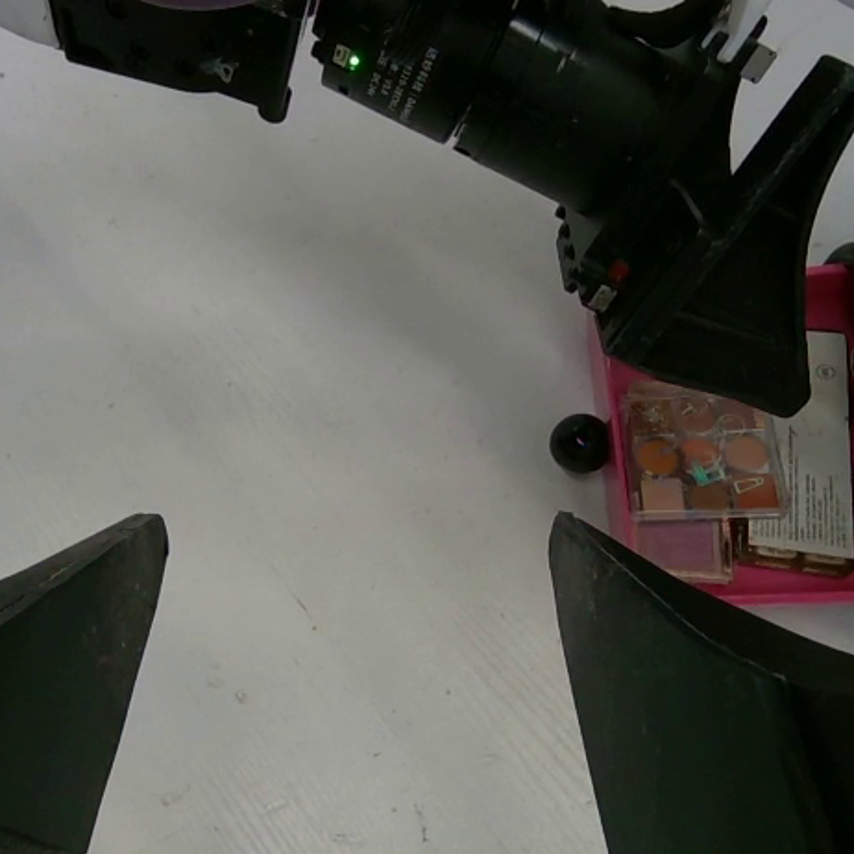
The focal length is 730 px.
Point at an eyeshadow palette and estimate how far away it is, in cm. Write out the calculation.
Pixel: (701, 463)
Edge pixels: (629, 455), (774, 449)
Size in pixels = sqrt((774 - 629)^2 + (455 - 449)^2) = 145 px
Real size: about 6.8 cm
Distance = focal length * real size / size in pixels = 730 * 6.8 / 145 = 34.2 cm
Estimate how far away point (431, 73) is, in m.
0.220
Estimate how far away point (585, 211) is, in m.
0.250
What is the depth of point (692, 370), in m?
0.251
